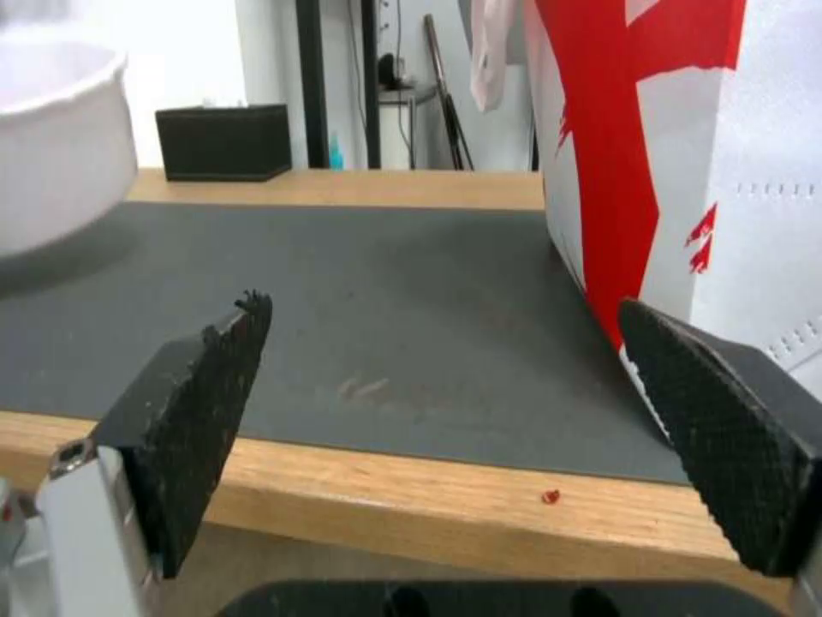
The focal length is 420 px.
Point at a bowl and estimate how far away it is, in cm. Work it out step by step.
Location: (61, 146)
Edge pixels: (68, 37), (68, 233)
Size in the image = 233 - 37 = 196 px
True size ≈ 18.1 cm
Distance from the camera = focal length × true size / size in the image = 420 × 18.1 / 196 = 38.8 cm
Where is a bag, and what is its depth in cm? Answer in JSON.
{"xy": [686, 154], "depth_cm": 18.7}
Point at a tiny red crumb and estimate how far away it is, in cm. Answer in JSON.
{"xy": [551, 496], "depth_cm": 20.4}
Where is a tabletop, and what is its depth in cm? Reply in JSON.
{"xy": [411, 488], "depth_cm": 20.8}
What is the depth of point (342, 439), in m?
0.23
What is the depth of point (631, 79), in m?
0.20
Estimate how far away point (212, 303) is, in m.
0.35
